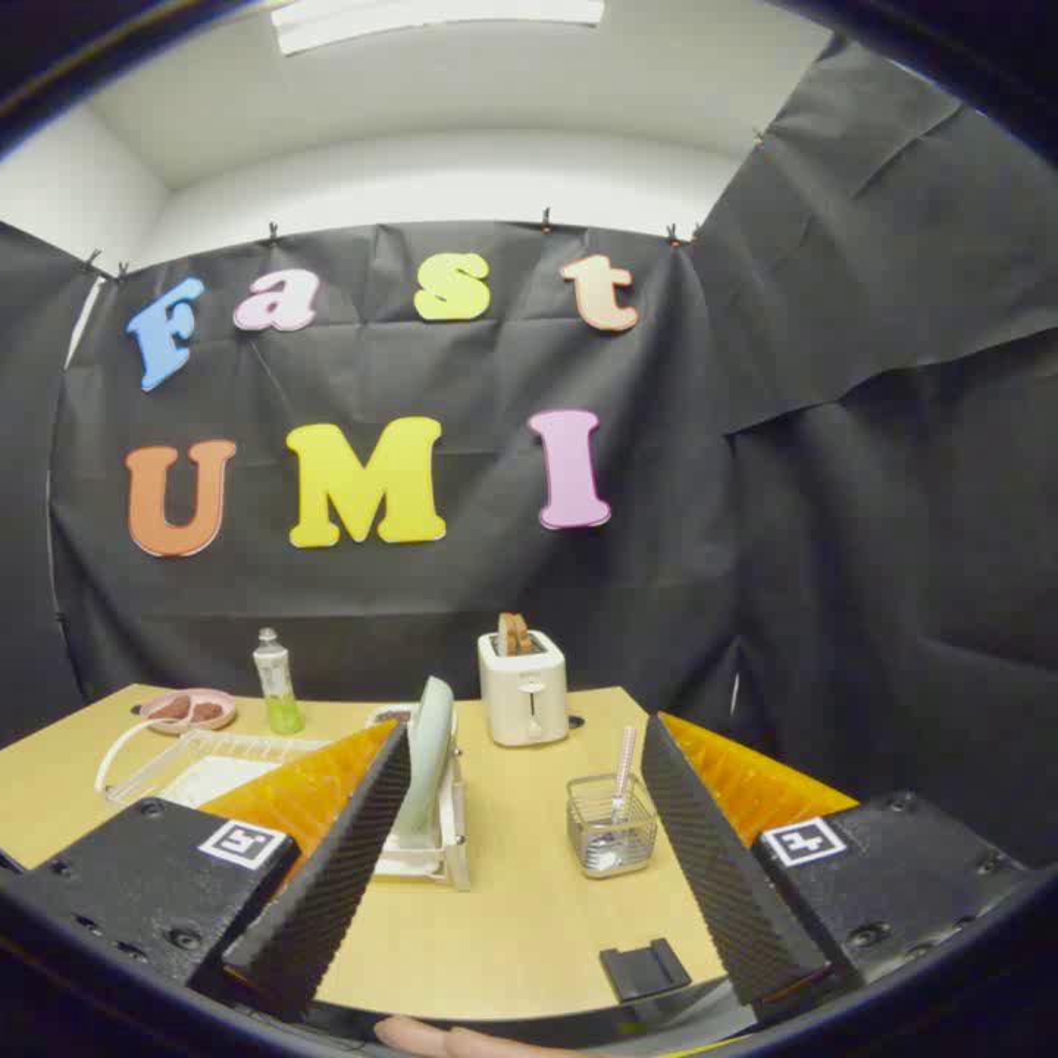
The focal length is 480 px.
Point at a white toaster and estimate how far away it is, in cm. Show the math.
Position in the image: (522, 684)
Endpoints: (480, 691), (565, 684)
Apparent span = sqrt((565 - 480)^2 + (691 - 684)^2) = 85 px
Actual span: about 12.8 cm
Distance = focal length * actual span / apparent span = 480 * 12.8 / 85 = 72.3 cm
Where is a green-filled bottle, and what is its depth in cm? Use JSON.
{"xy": [276, 681], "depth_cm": 67.8}
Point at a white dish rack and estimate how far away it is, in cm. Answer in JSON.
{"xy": [222, 764], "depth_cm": 50.2}
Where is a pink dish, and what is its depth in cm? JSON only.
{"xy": [187, 710], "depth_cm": 67.6}
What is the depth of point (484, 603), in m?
1.001
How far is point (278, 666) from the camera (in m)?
0.681
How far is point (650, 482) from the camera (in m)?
1.083
